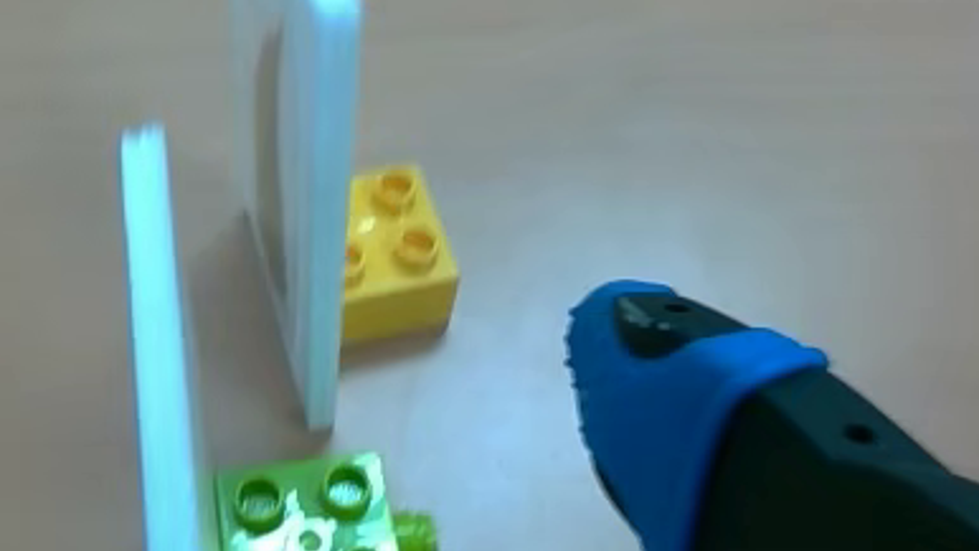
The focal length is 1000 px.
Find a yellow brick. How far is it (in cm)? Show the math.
Position in the image: (399, 252)
Opposite edges: (400, 166), (400, 333)
Size in the image = 333 - 166 = 167 px
Physical size ≈ 3.8 cm
Distance from the camera = focal length * physical size / size in the image = 1000 * 3.8 / 167 = 22.8 cm
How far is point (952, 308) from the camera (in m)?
0.250
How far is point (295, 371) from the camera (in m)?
0.217
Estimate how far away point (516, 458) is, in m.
0.222
